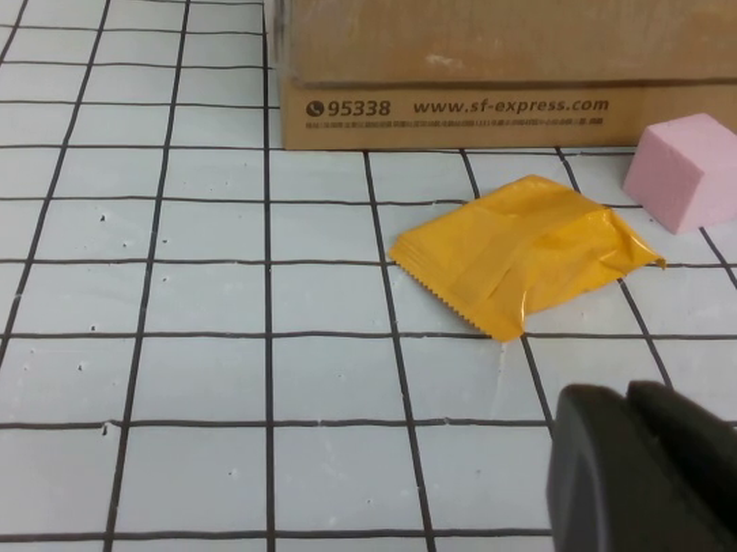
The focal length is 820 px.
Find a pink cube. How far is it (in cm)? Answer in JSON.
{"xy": [686, 170], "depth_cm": 35.5}
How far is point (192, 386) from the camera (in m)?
0.288
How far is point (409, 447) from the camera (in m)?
0.273
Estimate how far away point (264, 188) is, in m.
0.374
